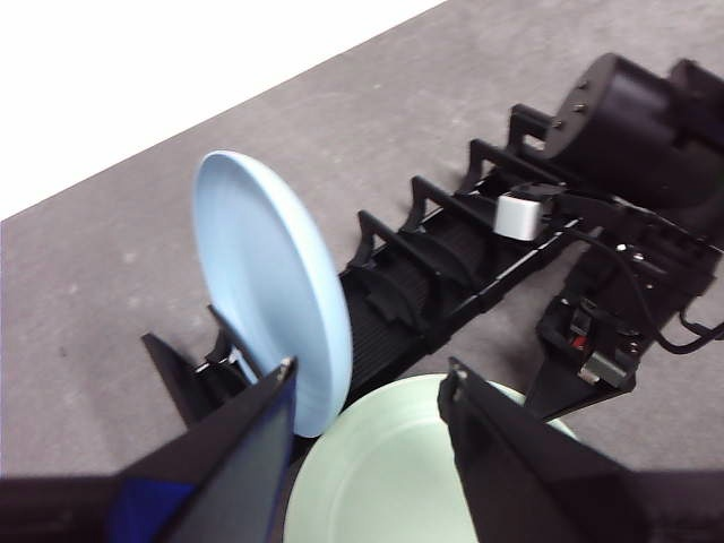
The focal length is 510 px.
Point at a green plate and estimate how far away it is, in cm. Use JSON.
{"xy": [385, 475], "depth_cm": 36.8}
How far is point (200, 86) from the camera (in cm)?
71.7
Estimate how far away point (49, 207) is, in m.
0.662
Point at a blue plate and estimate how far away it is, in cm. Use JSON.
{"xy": [265, 284], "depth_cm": 39.8}
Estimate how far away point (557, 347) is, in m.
0.320
